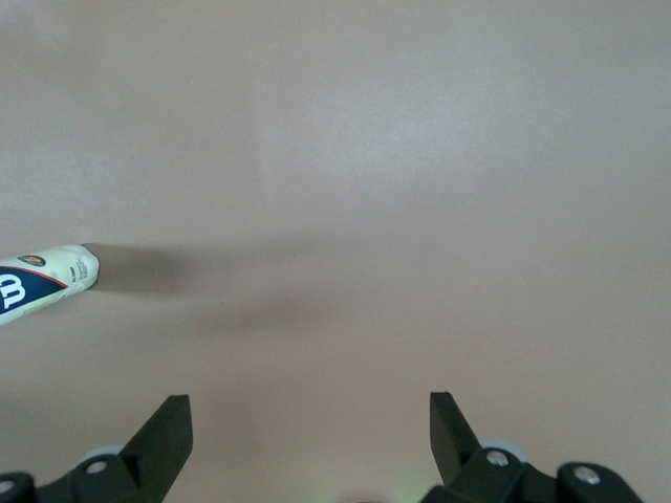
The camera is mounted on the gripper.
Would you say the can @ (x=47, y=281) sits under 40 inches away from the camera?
yes
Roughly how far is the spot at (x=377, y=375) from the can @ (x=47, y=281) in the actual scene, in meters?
about 0.487 meters
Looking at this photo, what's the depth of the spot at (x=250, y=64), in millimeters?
about 579 millimeters
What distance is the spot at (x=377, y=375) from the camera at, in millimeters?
about 663 millimeters
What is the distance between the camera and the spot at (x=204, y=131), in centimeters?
about 59.5 centimeters
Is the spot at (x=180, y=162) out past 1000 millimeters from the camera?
no
